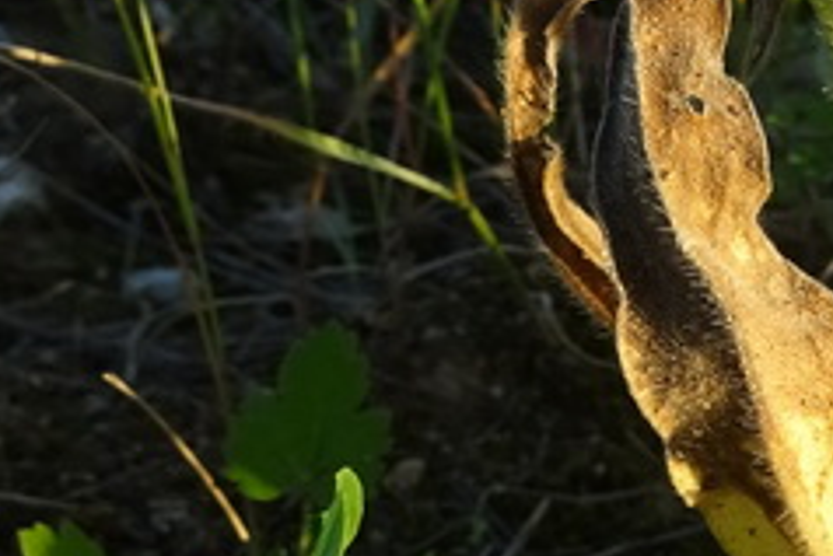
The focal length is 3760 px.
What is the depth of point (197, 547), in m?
0.430
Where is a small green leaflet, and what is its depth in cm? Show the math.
Location: (309, 421)
Edge pixels: (253, 494), (362, 347)
Size in the image = √((362 - 253)² + (494 - 347)²) = 183 px
Physical size ≈ 1.9 cm
Depth = focal length × physical size / size in the image = 3760 × 1.9 / 183 = 39.0 cm
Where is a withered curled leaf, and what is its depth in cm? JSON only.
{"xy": [736, 302], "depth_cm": 32.6}
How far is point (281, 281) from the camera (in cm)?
47.9
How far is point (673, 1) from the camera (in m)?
0.323
